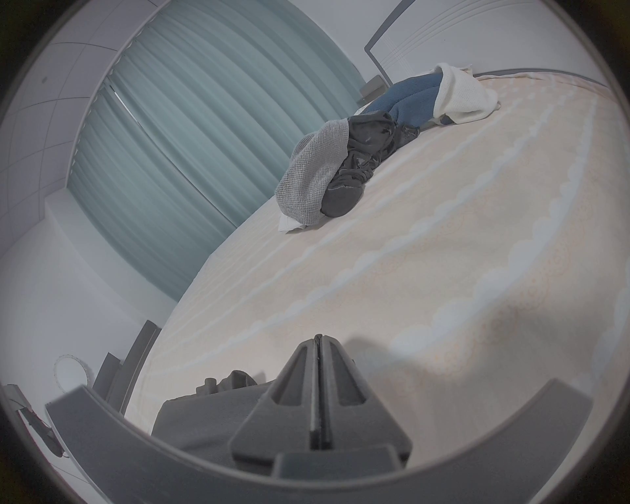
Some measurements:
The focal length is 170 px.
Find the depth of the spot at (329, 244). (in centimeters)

Its depth is about 20.4 centimeters.

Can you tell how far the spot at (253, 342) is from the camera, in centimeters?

The depth is 16.6 centimeters.

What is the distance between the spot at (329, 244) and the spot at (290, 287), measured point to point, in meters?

About 0.069 meters, straight-line.

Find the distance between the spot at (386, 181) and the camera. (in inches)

About 8.7 inches.

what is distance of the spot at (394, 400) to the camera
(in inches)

Maybe 2.5 inches.

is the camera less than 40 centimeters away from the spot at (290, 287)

Yes.

